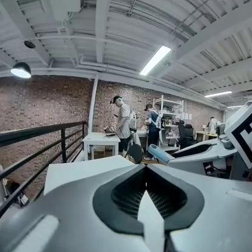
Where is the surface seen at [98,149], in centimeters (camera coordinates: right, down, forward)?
(-78.8, 65.6, 262.4)

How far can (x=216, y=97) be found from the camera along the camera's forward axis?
333.7 cm

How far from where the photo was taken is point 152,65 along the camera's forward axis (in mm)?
1808

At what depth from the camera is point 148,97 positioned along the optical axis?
3152 mm

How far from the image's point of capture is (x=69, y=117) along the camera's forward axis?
8.765 ft

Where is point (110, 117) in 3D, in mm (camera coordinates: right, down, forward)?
(-506, -249, 2952)

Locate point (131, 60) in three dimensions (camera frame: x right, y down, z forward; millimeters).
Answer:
(92, -1942, 2388)

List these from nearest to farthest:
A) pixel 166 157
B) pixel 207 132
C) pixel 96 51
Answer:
pixel 166 157
pixel 96 51
pixel 207 132

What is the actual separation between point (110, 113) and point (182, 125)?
2455 mm

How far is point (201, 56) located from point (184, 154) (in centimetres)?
270.8

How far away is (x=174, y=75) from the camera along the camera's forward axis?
273.5 cm

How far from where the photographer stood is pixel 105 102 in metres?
2.888

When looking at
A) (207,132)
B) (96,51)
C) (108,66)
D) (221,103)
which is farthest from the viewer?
(221,103)

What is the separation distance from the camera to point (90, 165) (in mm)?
709

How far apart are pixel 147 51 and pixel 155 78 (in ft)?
3.775

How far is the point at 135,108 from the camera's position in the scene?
3.076 m

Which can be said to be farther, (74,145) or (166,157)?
(74,145)

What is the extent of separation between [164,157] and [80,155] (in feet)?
7.824

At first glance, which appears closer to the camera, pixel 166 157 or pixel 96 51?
pixel 166 157

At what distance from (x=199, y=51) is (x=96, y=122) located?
318.0 cm

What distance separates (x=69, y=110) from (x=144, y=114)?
93.87 inches

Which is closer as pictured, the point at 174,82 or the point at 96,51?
the point at 96,51

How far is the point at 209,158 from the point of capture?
0.101 metres
